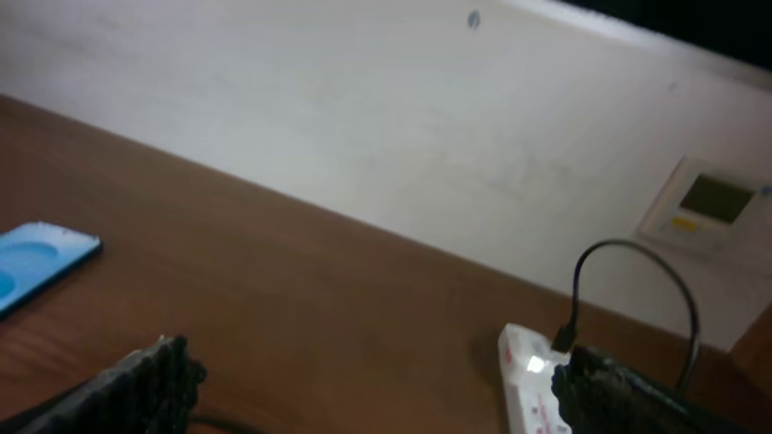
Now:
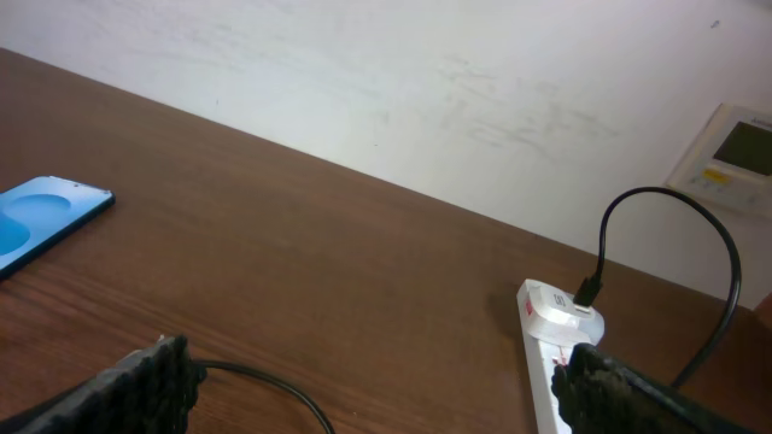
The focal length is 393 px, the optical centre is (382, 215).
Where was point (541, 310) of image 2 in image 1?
[519, 358]
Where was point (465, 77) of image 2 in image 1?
[446, 129]
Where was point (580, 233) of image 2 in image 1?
[559, 276]
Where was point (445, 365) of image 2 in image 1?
[426, 415]
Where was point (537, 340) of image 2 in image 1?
[517, 388]
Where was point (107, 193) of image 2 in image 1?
[96, 240]
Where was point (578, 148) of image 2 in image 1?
[554, 196]
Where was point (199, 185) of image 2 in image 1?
[187, 230]
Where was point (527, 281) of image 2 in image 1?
[508, 326]
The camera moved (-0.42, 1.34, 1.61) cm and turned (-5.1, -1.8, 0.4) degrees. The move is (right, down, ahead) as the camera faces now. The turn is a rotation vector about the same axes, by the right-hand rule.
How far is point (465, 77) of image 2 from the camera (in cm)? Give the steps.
Match in image 1: (446, 129)
Lens distortion: small
With the camera's turn undone = (446, 129) rotated by (5.1, 1.8, -0.4) degrees = (460, 90)
Shift in y = 90 − 77 = 13 px
Pixels from centre = 90 − 215 = -125 px
Depth = (focal length × move down − pixels from centre × move ahead) / shift = (393 × 1.34 − (-125) × 1.61) / 13 = (526.62 − (-201.25)) / 13 = 727.87 / 13 = 56.0 cm
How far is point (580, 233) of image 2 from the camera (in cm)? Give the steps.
Match in image 1: (559, 276)
Lens distortion: small
With the camera's turn undone = (559, 276) rotated by (5.1, 1.8, -0.4) degrees = (573, 240)
Shift in x = 573 − 580 = -7 px, too small to triangulate
Depth by eye ≈ 62.0 cm
